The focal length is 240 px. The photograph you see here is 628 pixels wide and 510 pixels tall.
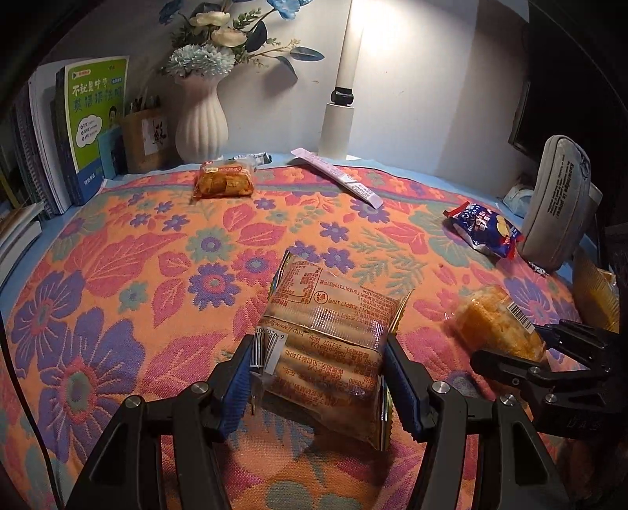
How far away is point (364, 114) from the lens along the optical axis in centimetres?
38.0

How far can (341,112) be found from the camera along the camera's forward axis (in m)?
0.31

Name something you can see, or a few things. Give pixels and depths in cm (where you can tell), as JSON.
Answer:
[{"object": "white vase", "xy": [200, 117], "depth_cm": 28.2}, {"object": "pink stick sachet", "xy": [339, 177], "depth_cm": 28.4}, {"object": "small orange snack pack", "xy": [223, 181], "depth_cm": 24.8}, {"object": "floral cloth", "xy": [117, 274], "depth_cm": 15.3}, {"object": "grey pencil case", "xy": [557, 204]}]

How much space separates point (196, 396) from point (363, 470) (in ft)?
0.29

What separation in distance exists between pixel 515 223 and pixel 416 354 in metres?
0.48

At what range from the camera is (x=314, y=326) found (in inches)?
4.04

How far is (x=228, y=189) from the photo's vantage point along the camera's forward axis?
0.824ft

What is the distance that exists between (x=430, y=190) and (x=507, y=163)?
36.1 cm

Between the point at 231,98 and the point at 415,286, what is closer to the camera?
the point at 415,286

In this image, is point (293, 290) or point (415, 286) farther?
point (415, 286)

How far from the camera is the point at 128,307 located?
13.5 cm

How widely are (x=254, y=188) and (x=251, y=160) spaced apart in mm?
69

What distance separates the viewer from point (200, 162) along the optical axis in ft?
1.10

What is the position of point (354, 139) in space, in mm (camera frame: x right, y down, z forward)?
(76, -271, 417)

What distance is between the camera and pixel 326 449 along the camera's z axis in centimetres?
9.8

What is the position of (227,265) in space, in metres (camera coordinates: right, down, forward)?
(-0.069, -0.009, 0.181)

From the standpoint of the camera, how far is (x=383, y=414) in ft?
0.33

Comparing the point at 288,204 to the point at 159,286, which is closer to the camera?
the point at 159,286
